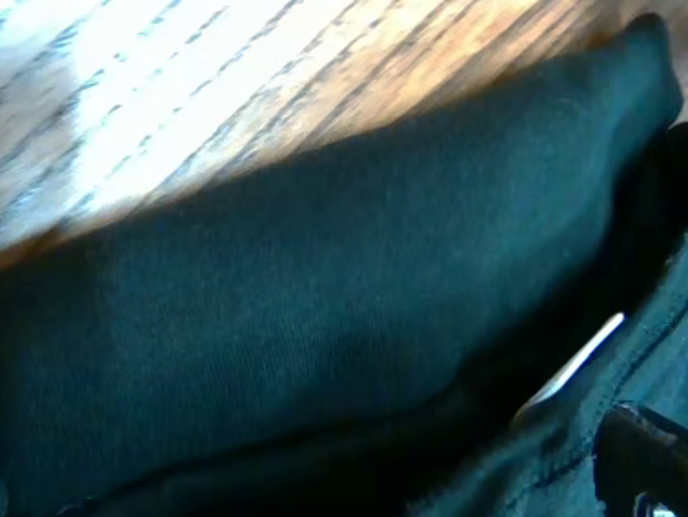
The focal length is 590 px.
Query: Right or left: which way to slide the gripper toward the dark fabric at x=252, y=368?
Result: Relative to the gripper, the dark fabric at x=252, y=368 is on the left.
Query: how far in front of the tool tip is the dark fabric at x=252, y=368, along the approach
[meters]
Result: The axial distance from the jaws to the dark fabric at x=252, y=368 is 0.011 m.
